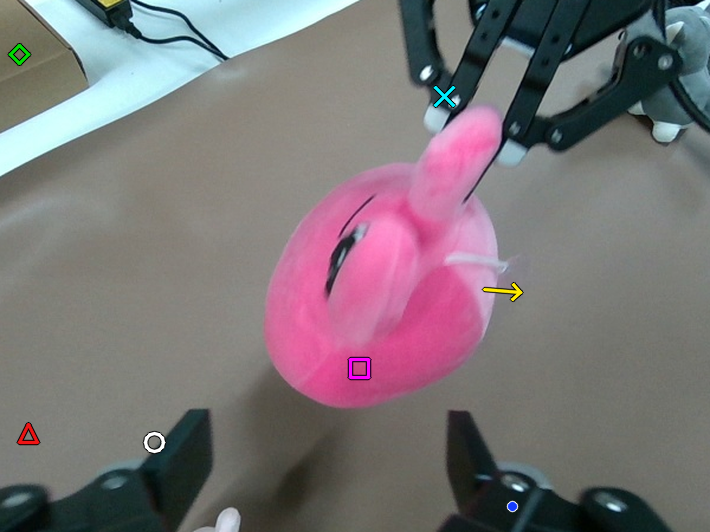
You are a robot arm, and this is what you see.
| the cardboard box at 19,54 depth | 58.8 cm |
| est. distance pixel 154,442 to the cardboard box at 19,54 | 51.7 cm |
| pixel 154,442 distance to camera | 48.9 cm |
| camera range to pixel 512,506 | 9.9 cm |
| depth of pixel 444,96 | 22.2 cm |
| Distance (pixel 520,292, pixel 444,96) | 47.9 cm |
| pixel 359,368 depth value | 22.3 cm |
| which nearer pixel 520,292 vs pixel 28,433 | pixel 28,433 |
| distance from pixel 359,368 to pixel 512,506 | 12.9 cm |
